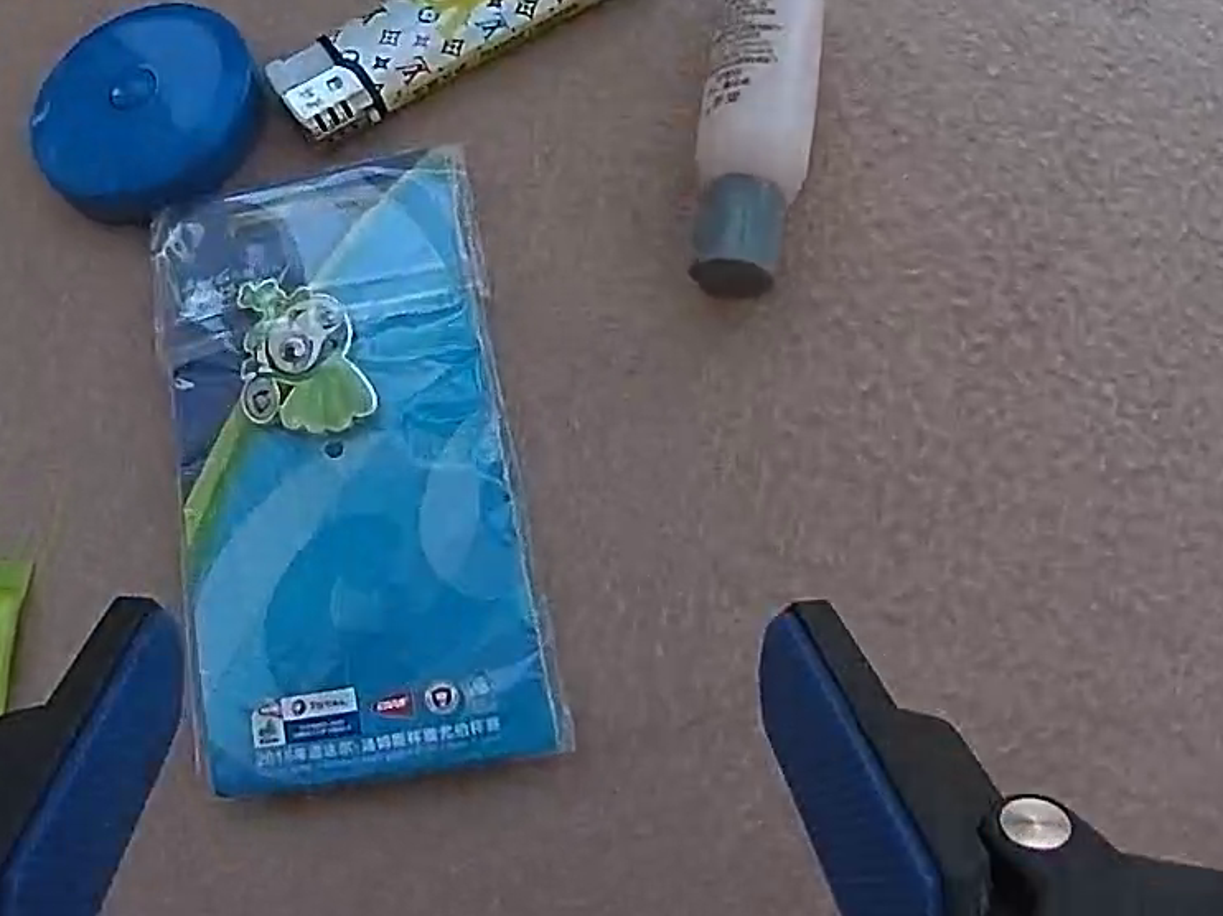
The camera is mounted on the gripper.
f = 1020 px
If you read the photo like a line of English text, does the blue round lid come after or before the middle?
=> Before.
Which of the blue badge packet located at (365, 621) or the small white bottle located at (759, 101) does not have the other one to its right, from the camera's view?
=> The small white bottle.
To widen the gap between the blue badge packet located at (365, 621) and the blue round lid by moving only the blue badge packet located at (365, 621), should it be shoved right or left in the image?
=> Right.
